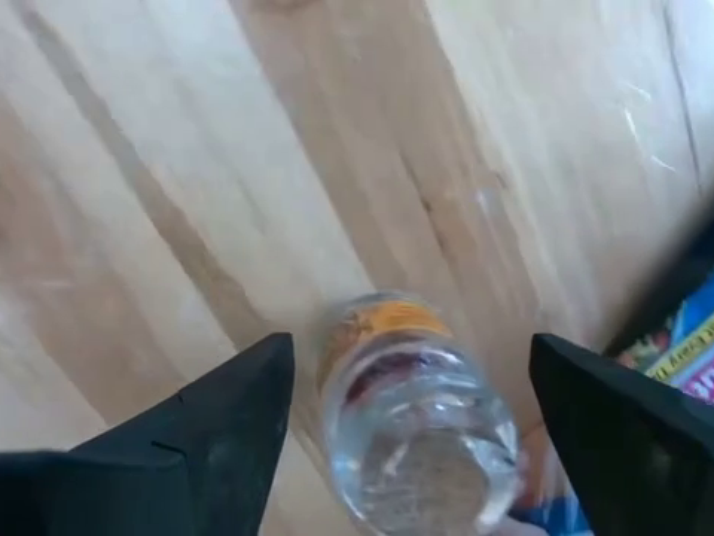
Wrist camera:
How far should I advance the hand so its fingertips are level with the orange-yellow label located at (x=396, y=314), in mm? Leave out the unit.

22

